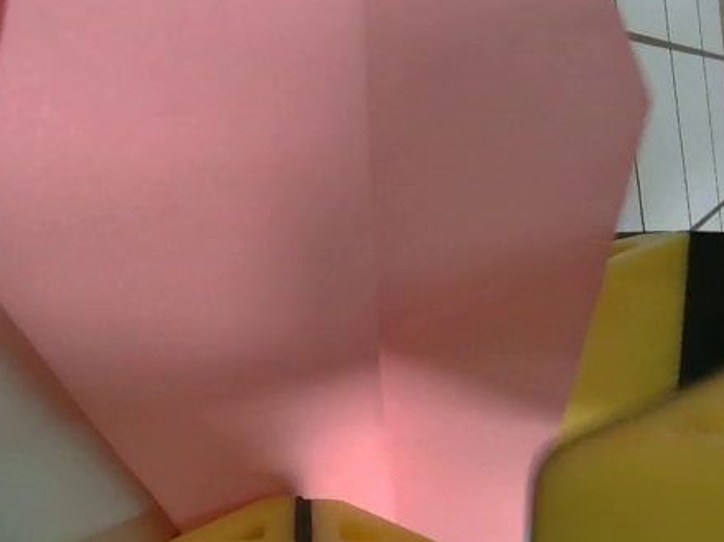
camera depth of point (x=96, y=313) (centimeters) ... 7
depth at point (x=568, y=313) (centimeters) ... 12
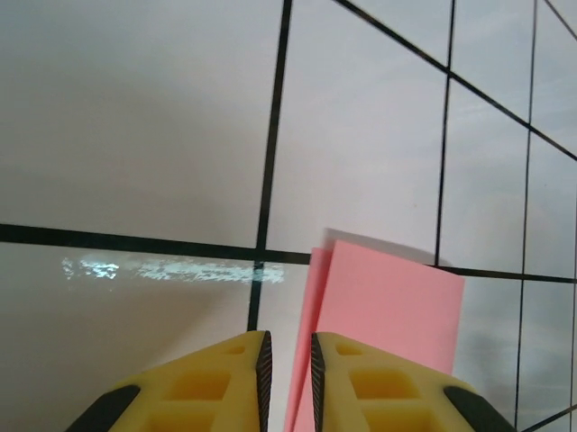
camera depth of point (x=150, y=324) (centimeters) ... 9
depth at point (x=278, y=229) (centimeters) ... 12
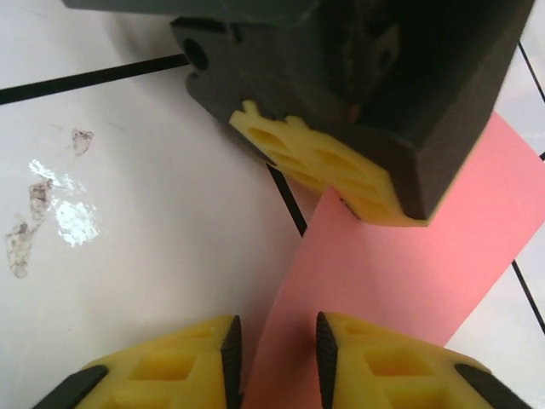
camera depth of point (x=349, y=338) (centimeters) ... 7
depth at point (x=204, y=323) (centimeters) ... 8
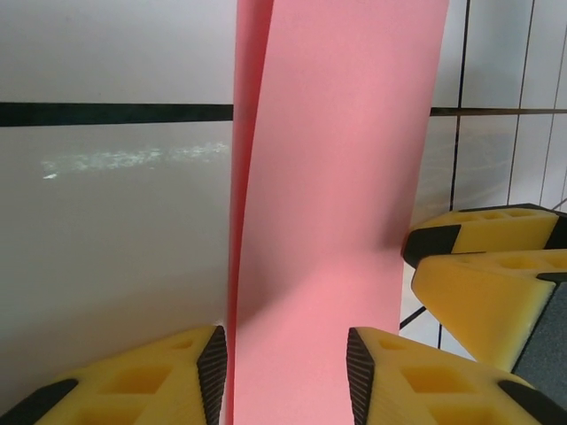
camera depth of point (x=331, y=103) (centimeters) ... 11
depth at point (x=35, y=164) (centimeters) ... 6
